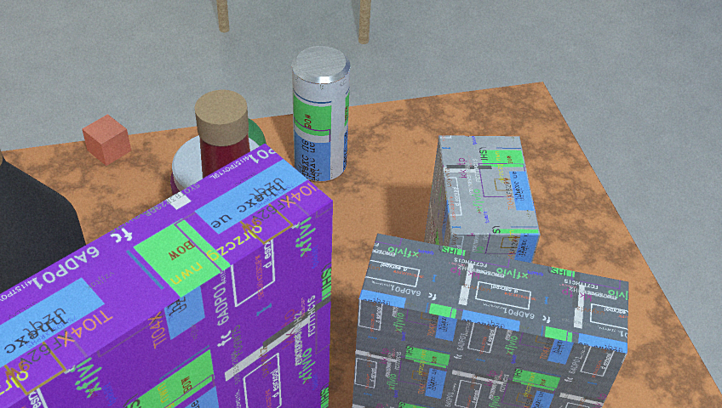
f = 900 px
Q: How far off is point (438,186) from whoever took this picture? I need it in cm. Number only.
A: 70.0
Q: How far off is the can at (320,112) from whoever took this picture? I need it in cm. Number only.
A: 82.2
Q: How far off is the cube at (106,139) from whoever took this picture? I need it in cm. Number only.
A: 88.0
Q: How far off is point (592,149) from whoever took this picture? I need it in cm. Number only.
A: 217.8
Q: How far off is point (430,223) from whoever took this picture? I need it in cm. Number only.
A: 75.2
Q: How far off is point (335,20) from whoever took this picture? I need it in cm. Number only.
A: 248.8
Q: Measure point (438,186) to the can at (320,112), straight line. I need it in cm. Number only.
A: 17.2
